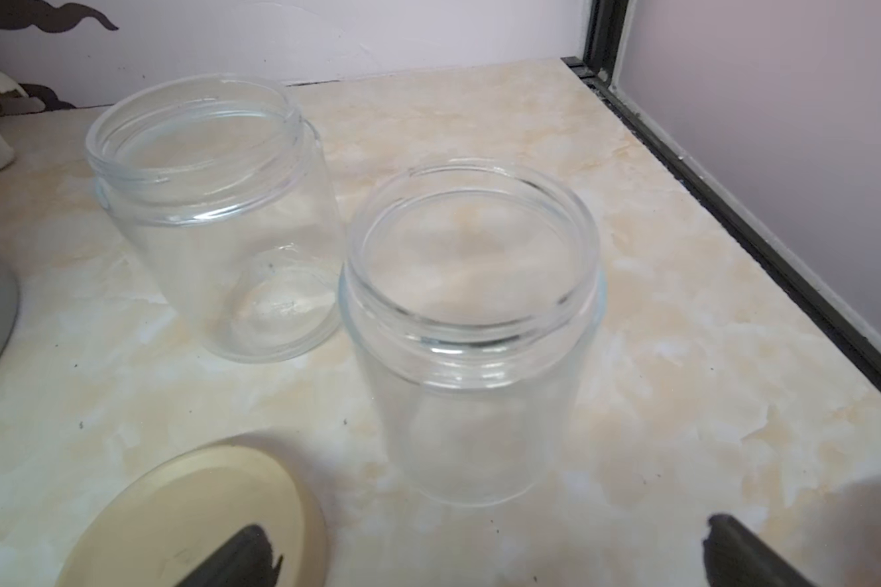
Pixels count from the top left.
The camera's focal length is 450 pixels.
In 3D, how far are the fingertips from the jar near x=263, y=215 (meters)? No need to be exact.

Roughly 0.15 m.

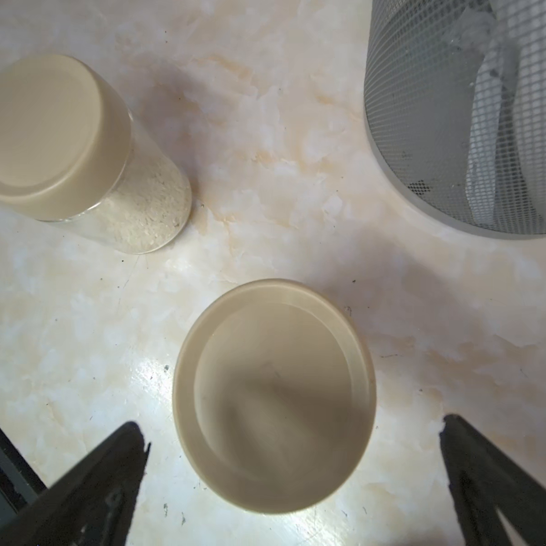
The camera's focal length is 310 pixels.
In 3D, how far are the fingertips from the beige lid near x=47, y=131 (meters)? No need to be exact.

Roughly 0.18 m.

